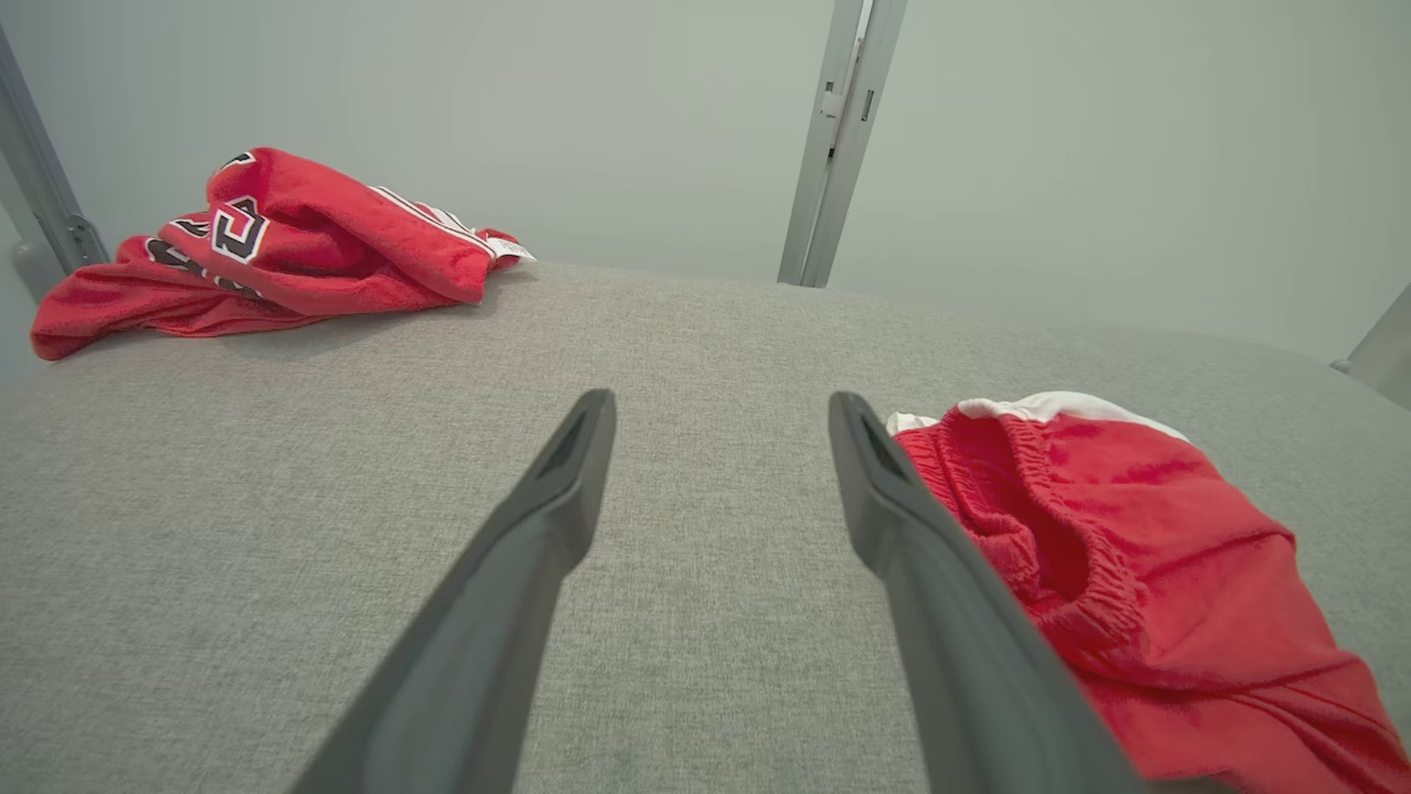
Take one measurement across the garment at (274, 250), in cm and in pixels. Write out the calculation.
Physical span ≈ 10.1 cm
Endpoints: (261, 148), (285, 327)
Span in pixels = √((285 − 261)² + (327 − 148)²) = 181 px
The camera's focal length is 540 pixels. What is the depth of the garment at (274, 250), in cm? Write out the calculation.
Distance = focal length × physical span ÷ span in pixels = 540 × 10.1 ÷ 181 = 30.1 cm
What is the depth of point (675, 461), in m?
0.26
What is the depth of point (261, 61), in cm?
60.8
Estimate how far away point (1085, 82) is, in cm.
63.3
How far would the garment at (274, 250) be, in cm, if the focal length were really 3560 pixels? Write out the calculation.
Distance = focal length × physical span ÷ span in pixels = 3560 × 10.1 ÷ 181 = 198.7 cm
